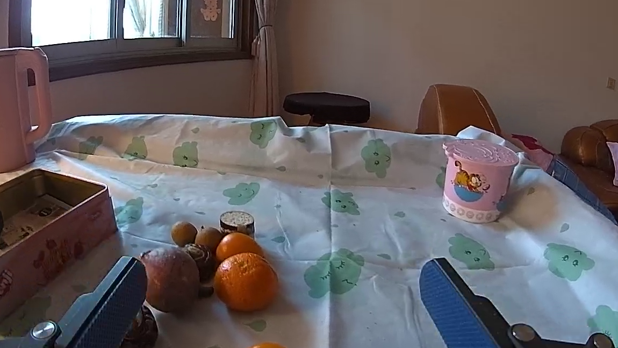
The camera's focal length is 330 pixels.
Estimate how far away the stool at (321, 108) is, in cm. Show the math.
Actual size ≈ 57.1 cm
Edges: (284, 108), (369, 108)
Size in the image = 369 - 284 = 85 px
Distance = focal length × actual size / size in the image = 330 × 57.1 / 85 = 221.7 cm
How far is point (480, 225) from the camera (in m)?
0.346
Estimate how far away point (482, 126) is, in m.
1.154
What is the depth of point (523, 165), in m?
0.391
